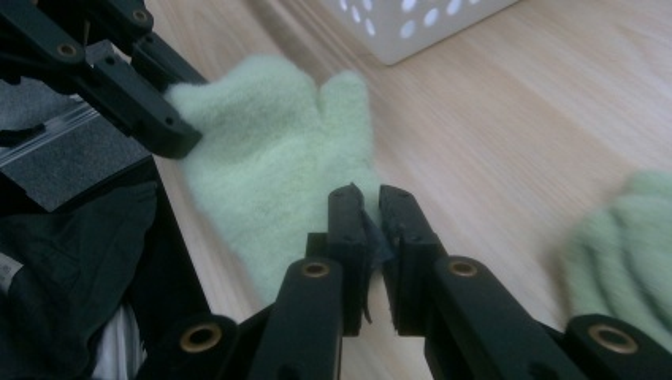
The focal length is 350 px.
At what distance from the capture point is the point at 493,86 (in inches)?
7.16

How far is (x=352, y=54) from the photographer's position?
0.210m

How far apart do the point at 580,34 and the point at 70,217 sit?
0.398 meters

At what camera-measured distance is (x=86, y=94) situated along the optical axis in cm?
12.0

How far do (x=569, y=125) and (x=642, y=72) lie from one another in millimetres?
51

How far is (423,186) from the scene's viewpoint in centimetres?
16.1

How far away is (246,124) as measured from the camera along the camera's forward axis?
0.124 m

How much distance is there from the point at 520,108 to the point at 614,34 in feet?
0.242

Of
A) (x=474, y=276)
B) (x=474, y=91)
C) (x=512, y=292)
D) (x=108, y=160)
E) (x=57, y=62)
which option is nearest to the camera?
(x=474, y=276)

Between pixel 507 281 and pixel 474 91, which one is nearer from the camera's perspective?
pixel 507 281

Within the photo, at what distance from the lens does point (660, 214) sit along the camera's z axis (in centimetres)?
11.4

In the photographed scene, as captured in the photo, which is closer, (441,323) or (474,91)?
(441,323)

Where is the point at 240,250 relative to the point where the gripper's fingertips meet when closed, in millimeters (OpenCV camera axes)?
(-41, 12, 6)

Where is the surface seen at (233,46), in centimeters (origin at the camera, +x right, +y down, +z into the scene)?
(-6.8, -9.7, 23.1)

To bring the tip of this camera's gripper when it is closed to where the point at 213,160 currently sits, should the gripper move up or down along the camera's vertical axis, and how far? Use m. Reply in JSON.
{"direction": "up", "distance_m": 0.019}

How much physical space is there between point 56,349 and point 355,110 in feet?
0.827

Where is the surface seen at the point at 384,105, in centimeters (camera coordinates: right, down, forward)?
(2.7, -4.7, 18.7)

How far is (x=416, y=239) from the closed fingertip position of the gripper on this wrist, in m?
0.035

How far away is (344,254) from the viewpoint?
0.077 m

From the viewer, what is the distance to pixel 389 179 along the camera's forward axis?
0.165 m

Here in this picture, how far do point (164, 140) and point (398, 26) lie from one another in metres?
0.127

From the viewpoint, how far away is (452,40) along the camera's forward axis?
0.202 m

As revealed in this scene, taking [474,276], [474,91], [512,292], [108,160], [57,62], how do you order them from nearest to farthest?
[474,276]
[57,62]
[512,292]
[474,91]
[108,160]

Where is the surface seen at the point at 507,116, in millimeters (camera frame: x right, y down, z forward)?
(87, -37, 172)

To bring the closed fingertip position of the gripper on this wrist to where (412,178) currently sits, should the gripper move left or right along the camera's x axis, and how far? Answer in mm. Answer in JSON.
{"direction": "right", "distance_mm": 28}

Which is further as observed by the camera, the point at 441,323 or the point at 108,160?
the point at 108,160

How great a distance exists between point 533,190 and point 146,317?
0.247 m
